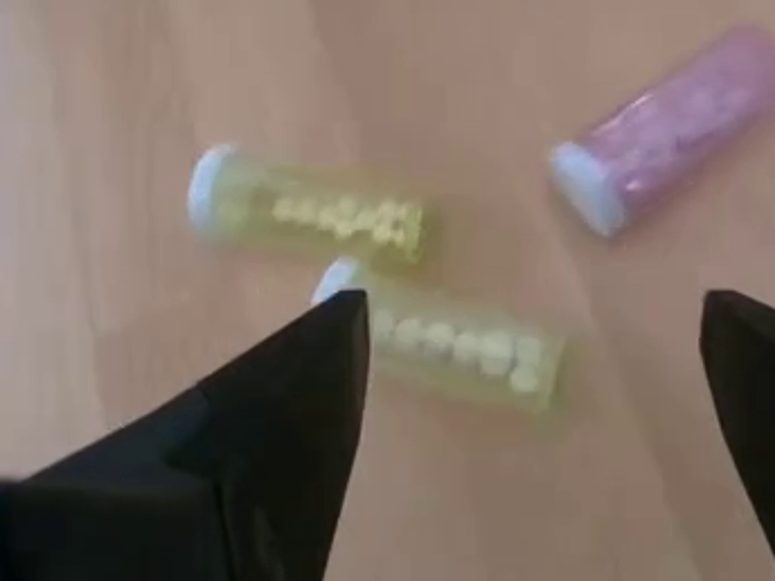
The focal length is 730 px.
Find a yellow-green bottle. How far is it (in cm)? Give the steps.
Location: (269, 203)
Endpoints: (192, 184), (421, 245)
Apparent span = sqrt((421 - 192)**2 + (245 - 184)**2) = 237 px
Physical span ~ 6.7 cm
Depth = focal length * physical span / apparent span = 730 * 6.7 / 237 = 20.6 cm
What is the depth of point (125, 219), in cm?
22.5
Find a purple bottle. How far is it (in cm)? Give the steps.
Location: (634, 156)
Endpoints: (648, 88), (699, 165)
Apparent span = sqrt((699 - 648)**2 + (165 - 88)**2) = 92 px
Physical span ~ 2.4 cm
Depth = focal length * physical span / apparent span = 730 * 2.4 / 92 = 19.0 cm
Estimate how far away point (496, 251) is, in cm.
20.3
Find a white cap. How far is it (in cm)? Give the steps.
Location: (580, 172)
Endpoints: (556, 146), (621, 227)
Apparent span = sqrt((621 - 556)**2 + (227 - 146)**2) = 104 px
Physical span ~ 2.6 cm
Depth = focal length * physical span / apparent span = 730 * 2.6 / 104 = 18.2 cm
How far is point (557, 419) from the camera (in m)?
0.188
